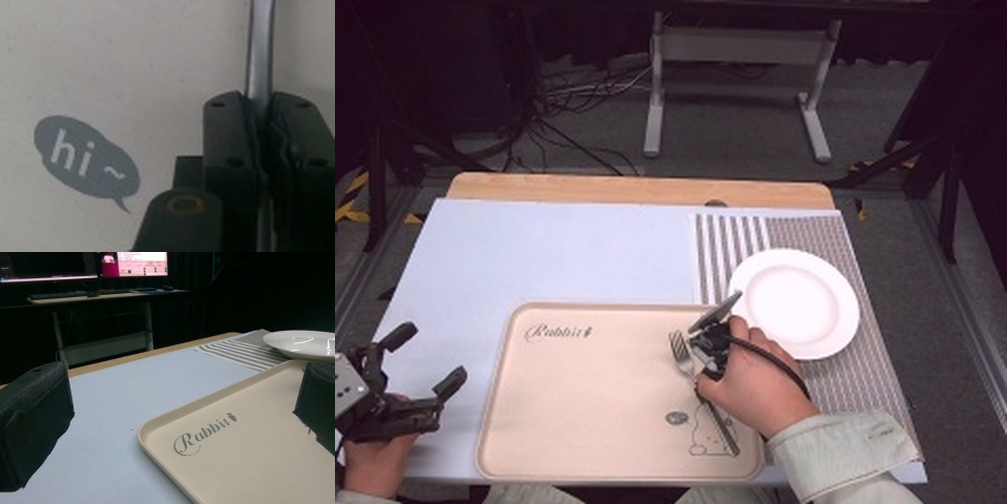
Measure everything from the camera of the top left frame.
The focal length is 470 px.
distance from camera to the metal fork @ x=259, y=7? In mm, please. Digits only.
98
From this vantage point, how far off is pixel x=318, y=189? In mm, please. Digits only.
71
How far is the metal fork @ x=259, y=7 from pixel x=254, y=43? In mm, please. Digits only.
9
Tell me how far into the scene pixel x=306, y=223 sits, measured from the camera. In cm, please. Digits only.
7.3
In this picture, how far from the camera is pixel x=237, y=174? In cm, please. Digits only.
7.4
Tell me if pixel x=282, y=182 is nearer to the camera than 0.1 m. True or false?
true
